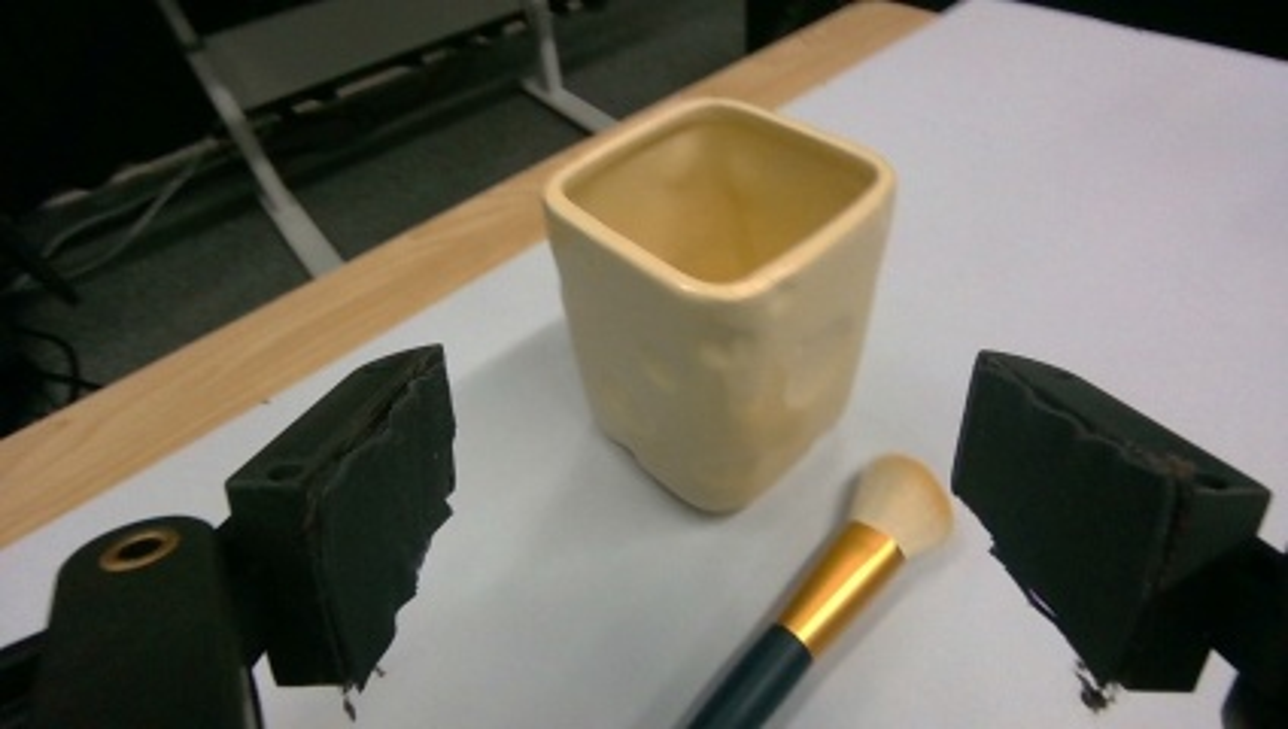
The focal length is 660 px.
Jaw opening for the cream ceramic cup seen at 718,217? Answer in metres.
0.099
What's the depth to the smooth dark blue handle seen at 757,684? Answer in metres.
0.188
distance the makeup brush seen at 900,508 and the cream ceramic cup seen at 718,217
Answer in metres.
0.121
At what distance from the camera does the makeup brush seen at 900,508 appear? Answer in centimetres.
21.4
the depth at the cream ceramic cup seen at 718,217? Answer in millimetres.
247
